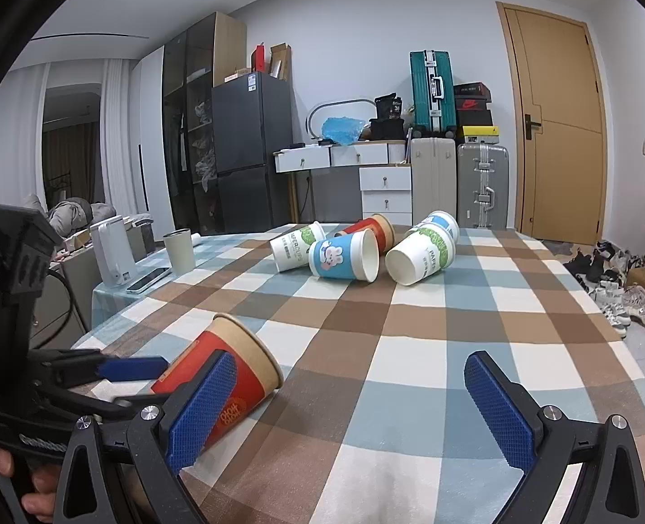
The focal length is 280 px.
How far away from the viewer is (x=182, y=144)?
2.479m

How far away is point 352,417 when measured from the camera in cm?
18.3

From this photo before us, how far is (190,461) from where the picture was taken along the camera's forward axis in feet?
0.193

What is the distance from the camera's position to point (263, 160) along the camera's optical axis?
2108 mm

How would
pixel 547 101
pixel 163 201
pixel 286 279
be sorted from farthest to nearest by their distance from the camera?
pixel 163 201 > pixel 547 101 > pixel 286 279

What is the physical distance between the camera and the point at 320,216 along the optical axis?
2547mm

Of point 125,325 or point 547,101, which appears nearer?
point 125,325

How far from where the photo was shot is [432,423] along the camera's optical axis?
16.4 centimetres

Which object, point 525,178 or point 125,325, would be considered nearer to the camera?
point 125,325

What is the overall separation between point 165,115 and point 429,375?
11.029 feet

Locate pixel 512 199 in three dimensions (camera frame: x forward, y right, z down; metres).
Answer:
(2.003, 1.668, -0.583)

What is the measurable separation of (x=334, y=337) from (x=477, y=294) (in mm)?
205

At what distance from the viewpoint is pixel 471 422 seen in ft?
0.514

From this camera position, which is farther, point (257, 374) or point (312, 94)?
point (312, 94)

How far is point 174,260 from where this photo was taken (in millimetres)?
750

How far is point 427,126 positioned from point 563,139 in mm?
1447

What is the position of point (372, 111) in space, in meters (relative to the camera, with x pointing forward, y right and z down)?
(2.107, 0.398, -1.303)

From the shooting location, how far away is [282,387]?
0.722 ft

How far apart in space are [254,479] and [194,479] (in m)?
0.045

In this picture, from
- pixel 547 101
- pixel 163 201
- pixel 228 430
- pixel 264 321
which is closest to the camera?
pixel 228 430

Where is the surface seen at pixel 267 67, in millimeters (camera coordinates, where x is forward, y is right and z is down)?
(2184, -588, -1895)

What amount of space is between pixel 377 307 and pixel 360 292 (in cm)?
5.0

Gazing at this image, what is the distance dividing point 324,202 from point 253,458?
2435mm
